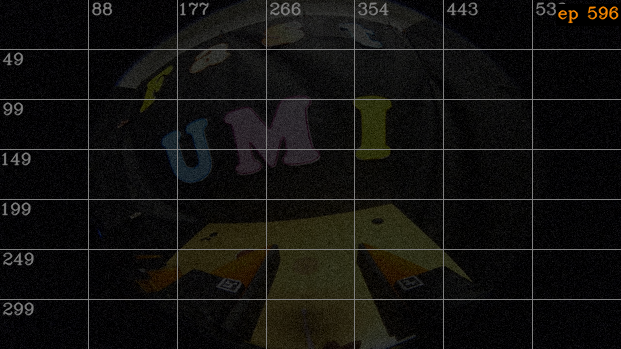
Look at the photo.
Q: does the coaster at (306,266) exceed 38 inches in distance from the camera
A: Nope
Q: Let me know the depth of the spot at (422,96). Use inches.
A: 19.6
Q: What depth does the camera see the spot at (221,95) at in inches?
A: 18.6
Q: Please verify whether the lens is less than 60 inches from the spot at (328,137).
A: Yep
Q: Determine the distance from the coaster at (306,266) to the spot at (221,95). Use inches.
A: 31.1
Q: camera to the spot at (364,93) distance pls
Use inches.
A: 19.9
